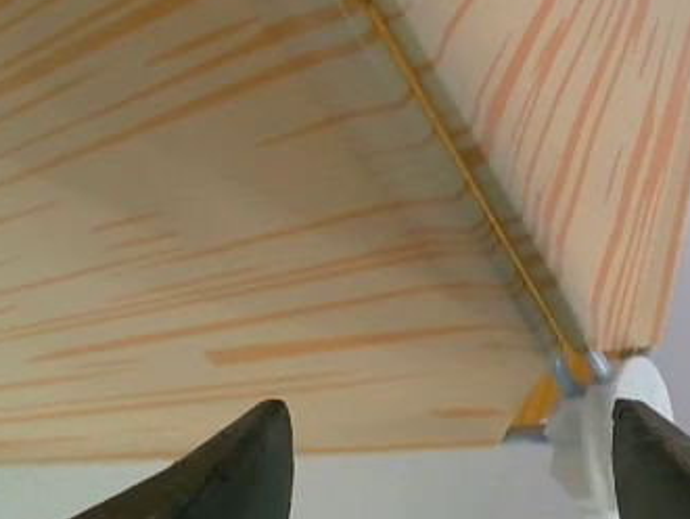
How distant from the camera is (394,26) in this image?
123mm

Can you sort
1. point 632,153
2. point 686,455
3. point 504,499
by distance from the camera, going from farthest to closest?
point 504,499 > point 632,153 > point 686,455

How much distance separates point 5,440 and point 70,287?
13.5 cm

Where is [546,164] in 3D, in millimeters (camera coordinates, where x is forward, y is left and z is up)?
(150, -38, 18)

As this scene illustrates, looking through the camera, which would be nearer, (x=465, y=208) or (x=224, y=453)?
(x=224, y=453)

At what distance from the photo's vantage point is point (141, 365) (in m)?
0.23

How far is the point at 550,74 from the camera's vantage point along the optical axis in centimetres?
15.7

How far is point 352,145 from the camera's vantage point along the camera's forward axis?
0.457 ft

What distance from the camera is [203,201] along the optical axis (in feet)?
0.54

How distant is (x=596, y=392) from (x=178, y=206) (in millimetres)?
91

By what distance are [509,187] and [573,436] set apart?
0.177 ft

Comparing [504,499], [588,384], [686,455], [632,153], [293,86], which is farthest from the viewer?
[504,499]

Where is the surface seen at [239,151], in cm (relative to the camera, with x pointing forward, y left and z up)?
(15.1, 1.8, 1.9)

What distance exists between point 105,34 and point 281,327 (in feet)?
0.24

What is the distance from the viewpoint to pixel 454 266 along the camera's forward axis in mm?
152

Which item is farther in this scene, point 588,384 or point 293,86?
point 588,384

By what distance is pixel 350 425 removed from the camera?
0.21m

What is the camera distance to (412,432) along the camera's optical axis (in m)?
0.20

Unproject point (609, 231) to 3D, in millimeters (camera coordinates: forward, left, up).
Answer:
(170, -57, 6)

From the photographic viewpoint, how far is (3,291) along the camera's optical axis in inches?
8.92

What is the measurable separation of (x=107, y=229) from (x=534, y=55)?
98mm

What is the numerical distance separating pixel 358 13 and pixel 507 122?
0.112 feet
